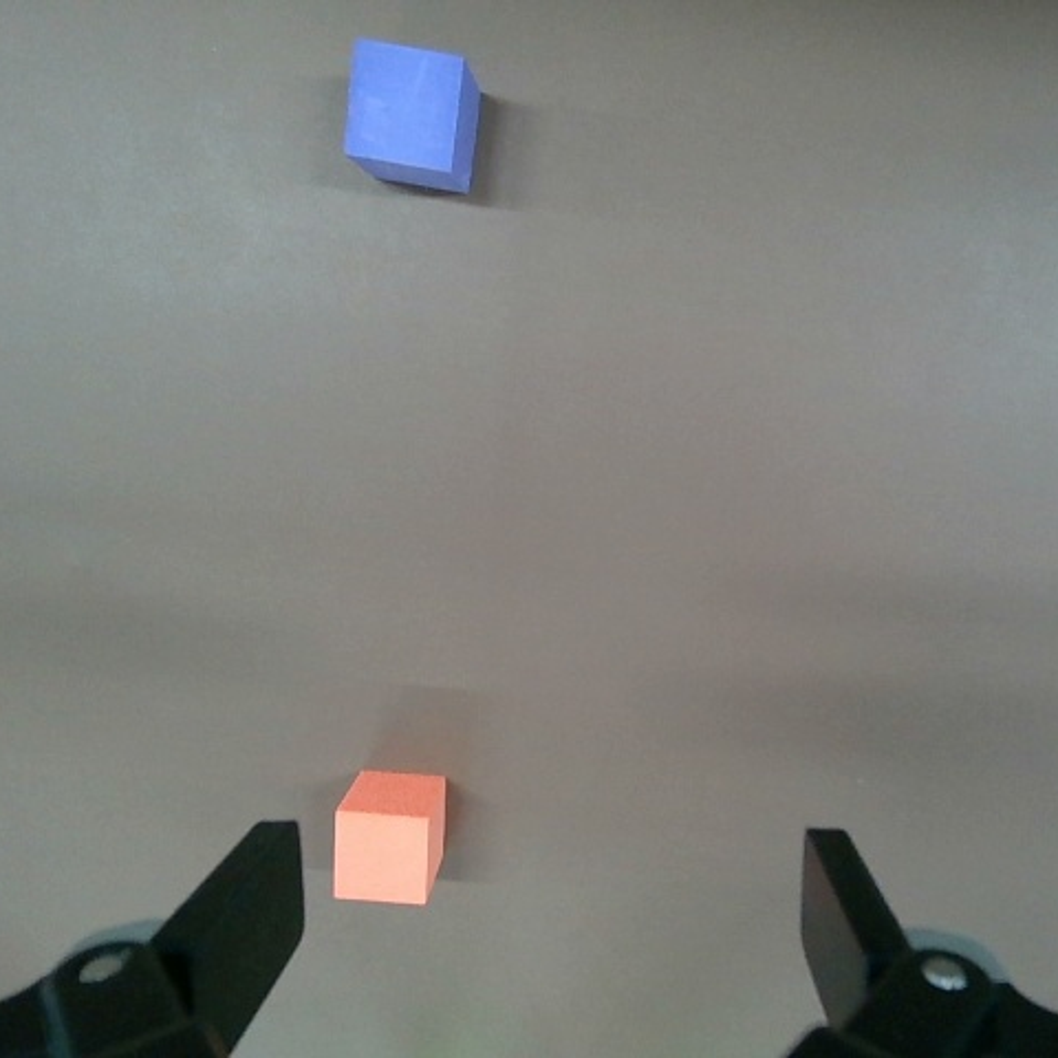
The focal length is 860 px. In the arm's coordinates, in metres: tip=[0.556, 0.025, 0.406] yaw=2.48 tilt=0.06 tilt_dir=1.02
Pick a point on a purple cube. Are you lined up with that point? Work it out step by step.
Purple cube: at (413, 117)
Spot straight below the gripper: (589, 517)
Error right in the image ≈ -0.092 m
Error up in the image ≈ 0.232 m
Image right, in the arm's axes = (cos(yaw), sin(yaw)) = (cos(2.48), sin(2.48)) = (-0.789, 0.614)
Image up, in the arm's axes = (-sin(yaw), cos(yaw)) = (-0.614, -0.789)
Move = error right × image right + error up × image up = -0.092 × (-0.789, 0.614) + 0.232 × (-0.614, -0.789) = (-0.070, -0.240) m
Target = tip + move = (0.556, 0.025) + (-0.070, -0.240) = (0.486, -0.215) m
Length of the move = √((-0.070)² + (-0.240)²) = 0.250 m
Lined up (within 0.02 m)? 0.250 ≥ 0.02, so no
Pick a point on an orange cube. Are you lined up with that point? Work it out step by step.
Orange cube: at (393, 838)
Spot straight below the gripper: (589, 517)
Error right in the image ≈ -0.129 m
Error up in the image ≈ -0.199 m
Image right, in the arm's axes = (cos(yaw), sin(yaw)) = (cos(2.48), sin(2.48)) = (-0.789, 0.614)
Image up, in the arm's axes = (-sin(yaw), cos(yaw)) = (-0.614, -0.789)
Move = error right × image right + error up × image up = -0.129 × (-0.789, 0.614) + (-0.199) × (-0.614, -0.789) = (0.224, 0.078) m
Target = tip + move = (0.556, 0.025) + (0.224, 0.078) = (0.780, 0.103) m
Length of the move = √(0.224² + 0.078²) = 0.237 m
Lined up (within 0.02 m)? 0.237 ≥ 0.02, so no
